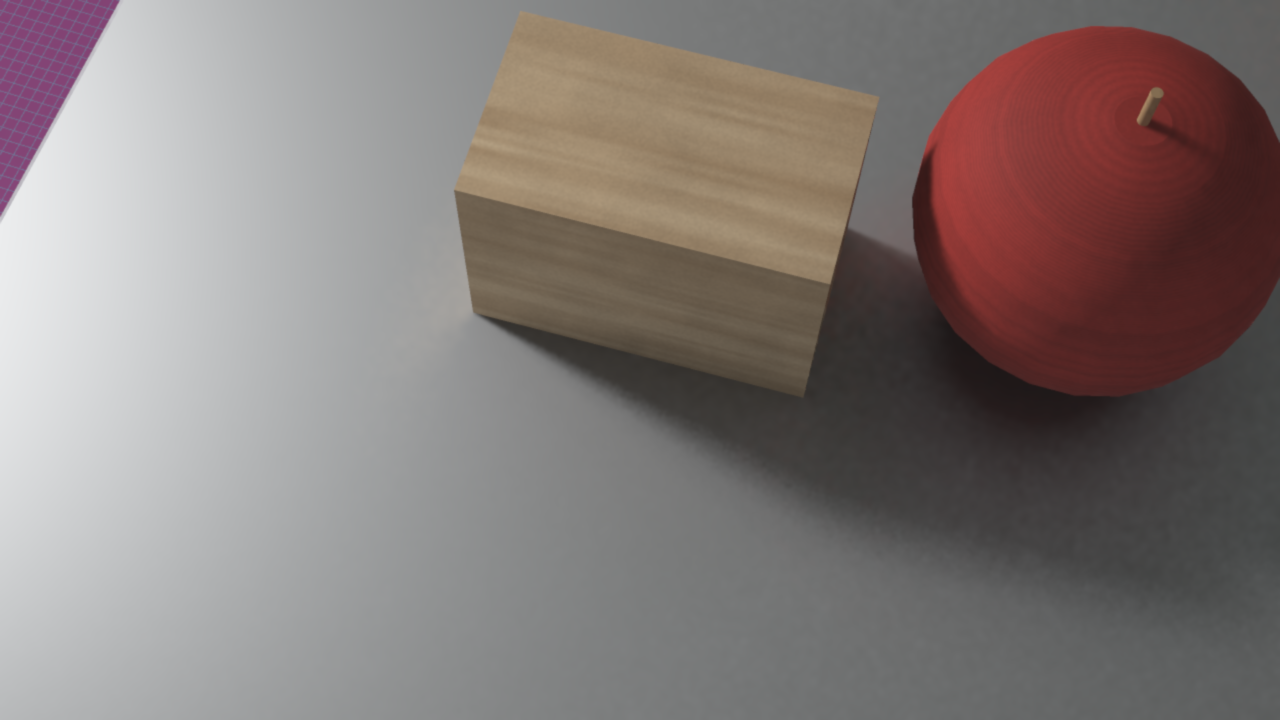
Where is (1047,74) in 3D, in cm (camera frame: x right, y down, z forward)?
(8.4, -5.9, 37.6)

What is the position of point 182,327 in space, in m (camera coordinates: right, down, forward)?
(-0.107, -0.008, 0.426)

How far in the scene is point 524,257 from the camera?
395 mm

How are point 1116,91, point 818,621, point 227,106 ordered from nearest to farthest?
point 1116,91 → point 818,621 → point 227,106

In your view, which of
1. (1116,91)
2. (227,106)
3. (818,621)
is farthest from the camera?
(227,106)

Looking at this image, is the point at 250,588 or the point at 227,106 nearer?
the point at 250,588

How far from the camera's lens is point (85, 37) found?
135.7 cm

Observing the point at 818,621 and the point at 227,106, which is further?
the point at 227,106

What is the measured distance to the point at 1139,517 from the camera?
409 mm

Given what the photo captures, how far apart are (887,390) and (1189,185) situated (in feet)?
0.294

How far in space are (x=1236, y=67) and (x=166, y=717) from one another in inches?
11.92

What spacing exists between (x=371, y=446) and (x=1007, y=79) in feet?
0.533

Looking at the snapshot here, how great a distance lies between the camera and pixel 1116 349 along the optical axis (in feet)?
1.224

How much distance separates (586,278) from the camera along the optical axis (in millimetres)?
396

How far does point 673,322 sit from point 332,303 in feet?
0.276

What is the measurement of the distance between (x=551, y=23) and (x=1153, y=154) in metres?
0.130

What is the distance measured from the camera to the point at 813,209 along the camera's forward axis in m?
0.376

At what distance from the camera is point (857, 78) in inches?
18.01

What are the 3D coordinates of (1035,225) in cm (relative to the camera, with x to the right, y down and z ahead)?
(8.0, -2.7, 36.6)

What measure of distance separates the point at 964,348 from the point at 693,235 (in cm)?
8.7

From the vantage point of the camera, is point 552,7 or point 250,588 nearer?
point 250,588

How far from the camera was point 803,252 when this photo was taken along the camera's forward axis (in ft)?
1.218

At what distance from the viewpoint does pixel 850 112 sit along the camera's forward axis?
386mm
